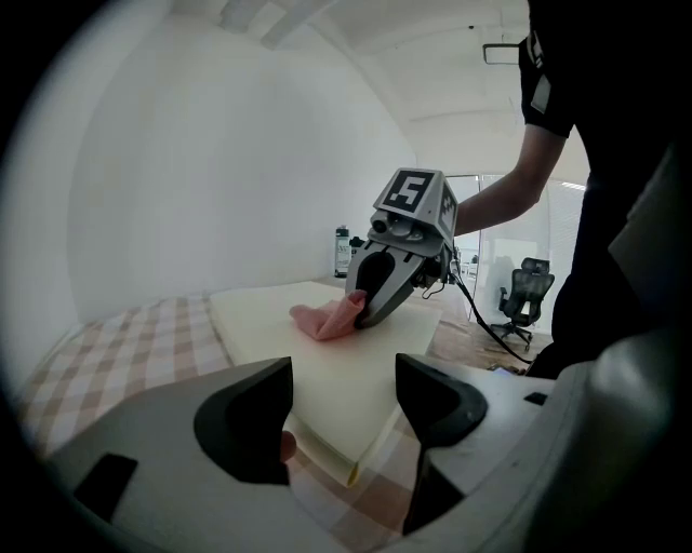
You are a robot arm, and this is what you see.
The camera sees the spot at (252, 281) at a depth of 54.1 cm.
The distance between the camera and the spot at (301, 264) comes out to 70.1 cm.
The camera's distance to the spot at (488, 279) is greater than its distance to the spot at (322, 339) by 217.5 cm.
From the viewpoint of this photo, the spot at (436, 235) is 15.9 cm away.
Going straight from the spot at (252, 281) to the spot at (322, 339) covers 50.1 cm.
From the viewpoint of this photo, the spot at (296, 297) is 23.4 cm away.
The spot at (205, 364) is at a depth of 16.1 cm.
